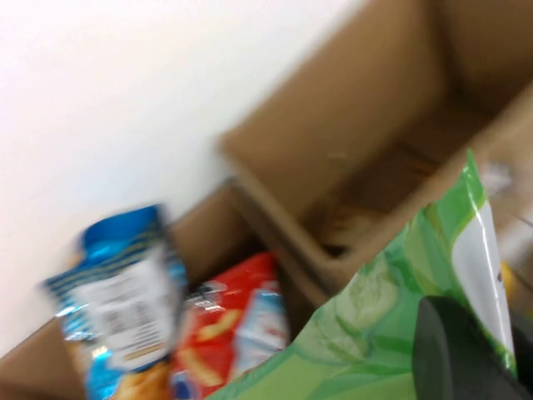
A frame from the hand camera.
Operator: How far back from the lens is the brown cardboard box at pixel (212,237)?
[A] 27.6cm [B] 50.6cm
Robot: B
